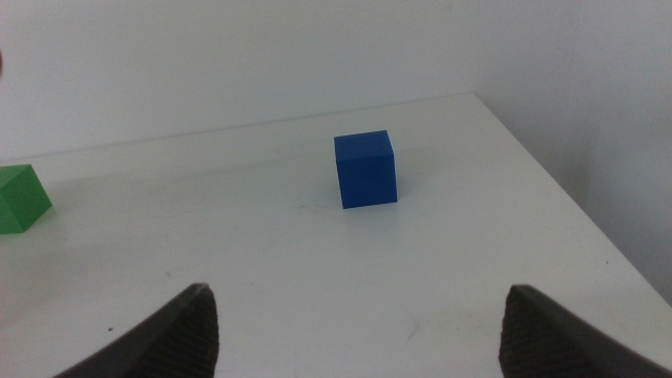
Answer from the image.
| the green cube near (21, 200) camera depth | 470 millimeters |
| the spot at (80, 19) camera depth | 566 millimeters |
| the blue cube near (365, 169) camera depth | 414 millimeters |
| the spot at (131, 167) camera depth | 565 millimeters |
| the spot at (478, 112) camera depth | 588 millimeters |
